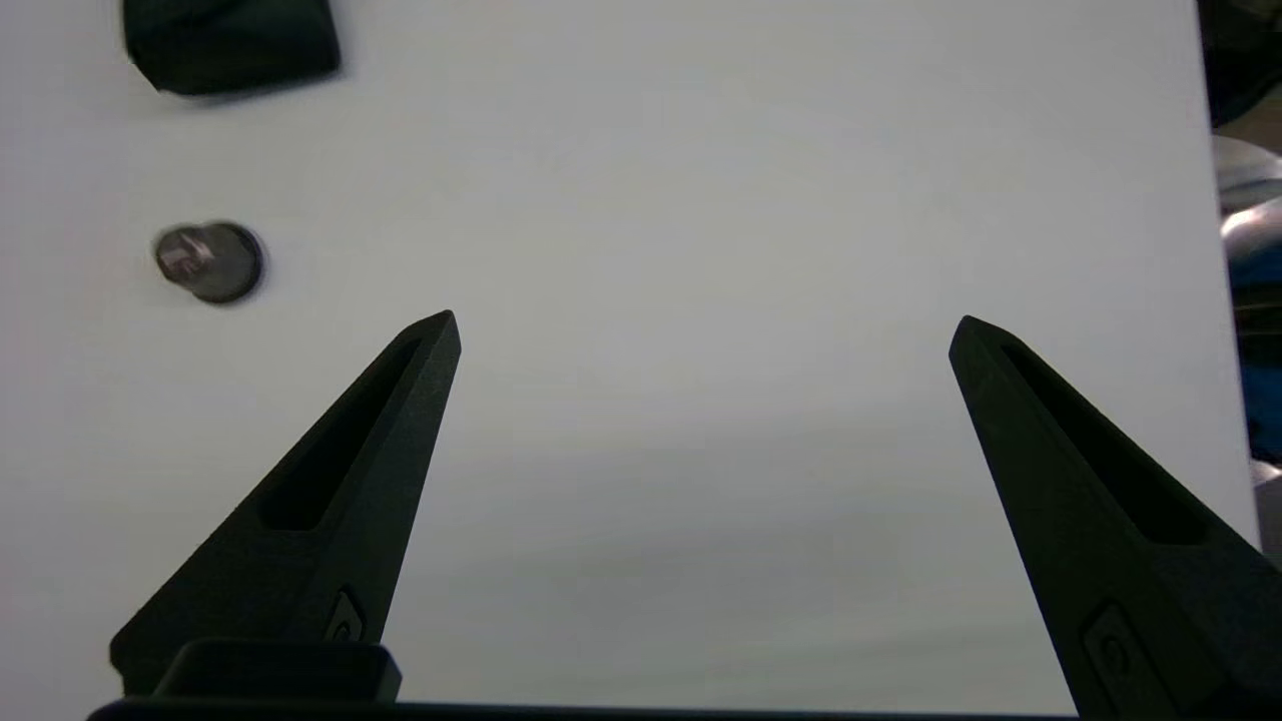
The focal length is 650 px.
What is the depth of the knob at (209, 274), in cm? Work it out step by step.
True span ≈ 3.3 cm
Edges: (205, 223), (212, 303)
Span in pixels = √((212 - 205)² + (303 - 223)²) = 80 px
Depth = focal length · true span / span in pixels = 650 · 3.3 / 80 = 26.8 cm
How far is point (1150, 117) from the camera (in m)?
0.301
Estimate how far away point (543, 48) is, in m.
0.288
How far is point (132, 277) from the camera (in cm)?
27.2
